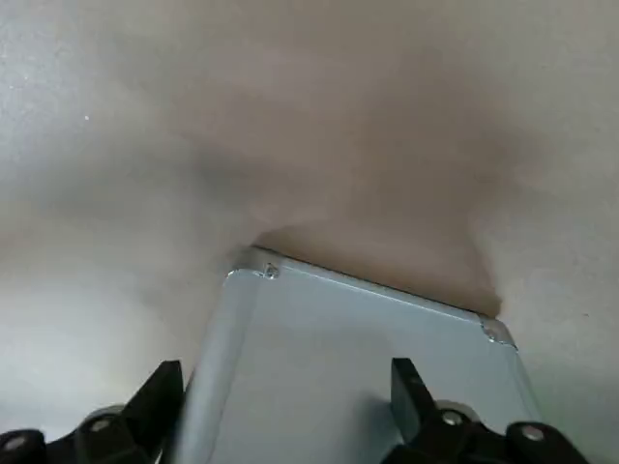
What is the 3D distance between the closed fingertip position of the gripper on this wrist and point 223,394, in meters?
0.032

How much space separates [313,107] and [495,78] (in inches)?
2.71

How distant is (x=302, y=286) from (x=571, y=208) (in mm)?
129

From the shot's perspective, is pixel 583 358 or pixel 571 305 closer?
pixel 571 305

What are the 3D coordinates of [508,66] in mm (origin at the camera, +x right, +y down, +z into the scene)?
(72, -61, 135)

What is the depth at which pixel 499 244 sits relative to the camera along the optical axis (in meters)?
0.185

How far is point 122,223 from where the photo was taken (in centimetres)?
19.8

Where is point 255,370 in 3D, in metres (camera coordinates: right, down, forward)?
(-0.020, 0.051, 0.139)

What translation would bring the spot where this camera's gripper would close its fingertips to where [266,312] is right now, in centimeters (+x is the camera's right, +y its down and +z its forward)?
(-1.1, -2.0, 0.7)

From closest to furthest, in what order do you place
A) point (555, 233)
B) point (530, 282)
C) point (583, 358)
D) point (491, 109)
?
1. point (491, 109)
2. point (555, 233)
3. point (530, 282)
4. point (583, 358)

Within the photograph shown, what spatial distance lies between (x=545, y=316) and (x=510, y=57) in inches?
5.95

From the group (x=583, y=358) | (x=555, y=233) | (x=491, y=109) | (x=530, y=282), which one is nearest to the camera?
(x=491, y=109)

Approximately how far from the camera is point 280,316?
0.537ft

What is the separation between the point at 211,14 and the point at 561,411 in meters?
0.336

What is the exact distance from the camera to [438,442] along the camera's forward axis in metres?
0.088

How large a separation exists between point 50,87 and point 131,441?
14.4 centimetres

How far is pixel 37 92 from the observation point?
6.17 inches

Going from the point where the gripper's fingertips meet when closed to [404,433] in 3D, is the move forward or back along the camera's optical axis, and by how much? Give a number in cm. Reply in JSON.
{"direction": "back", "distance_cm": 3.7}

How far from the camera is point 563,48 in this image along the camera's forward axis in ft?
0.427

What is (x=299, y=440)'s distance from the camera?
129mm

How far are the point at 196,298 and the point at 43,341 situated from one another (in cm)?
14.3

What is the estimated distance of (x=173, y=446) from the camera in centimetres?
11.9

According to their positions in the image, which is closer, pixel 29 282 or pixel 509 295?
pixel 509 295

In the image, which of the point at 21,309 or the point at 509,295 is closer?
the point at 509,295

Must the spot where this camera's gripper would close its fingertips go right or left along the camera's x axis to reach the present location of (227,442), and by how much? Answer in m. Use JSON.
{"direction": "left", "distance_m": 0.019}

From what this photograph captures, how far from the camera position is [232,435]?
0.407ft

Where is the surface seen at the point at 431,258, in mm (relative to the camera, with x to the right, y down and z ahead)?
(63, 13, 194)
